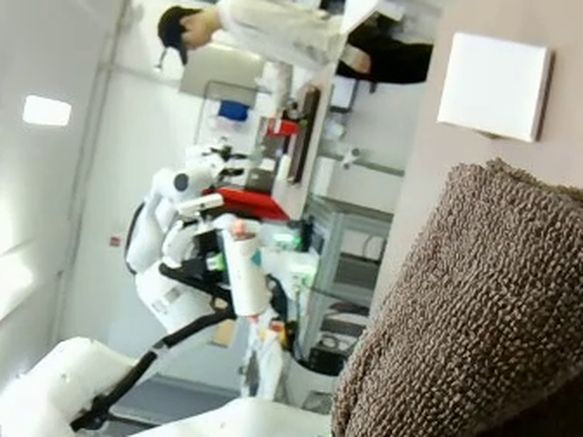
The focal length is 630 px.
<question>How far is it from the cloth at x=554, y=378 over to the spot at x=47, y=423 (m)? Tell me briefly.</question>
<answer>That's roughly 0.93 meters.</answer>
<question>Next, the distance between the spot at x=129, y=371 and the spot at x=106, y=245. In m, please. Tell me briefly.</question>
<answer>Roughly 4.46 meters.</answer>
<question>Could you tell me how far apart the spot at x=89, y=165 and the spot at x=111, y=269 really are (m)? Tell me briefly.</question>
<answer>Just about 0.94 meters.</answer>
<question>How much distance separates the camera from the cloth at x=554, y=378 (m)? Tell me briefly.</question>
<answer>Roughly 0.11 meters.</answer>
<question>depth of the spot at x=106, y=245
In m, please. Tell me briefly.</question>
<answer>About 5.30 meters from the camera.</answer>
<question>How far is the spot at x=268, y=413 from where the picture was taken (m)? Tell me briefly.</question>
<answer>Approximately 0.89 meters.</answer>
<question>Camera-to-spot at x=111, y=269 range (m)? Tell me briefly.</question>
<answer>Somewhere near 5.29 meters.</answer>
